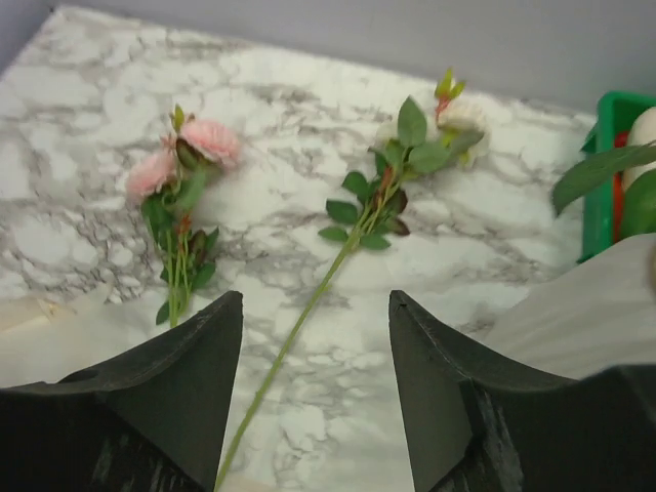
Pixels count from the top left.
- Camera-to-spot at pixel (174, 476) range?
1) 8.4 cm
2) 13.0 cm
3) 3.5 cm
4) 5.4 cm
- 1
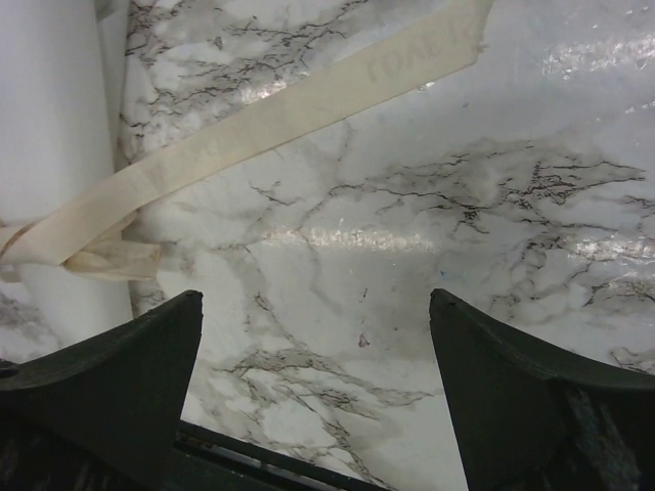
- Camera-to-spot at pixel (256, 263) range?
1) 48.7 cm
2) 95.5 cm
3) 12.6 cm
4) 24.8 cm
- 4
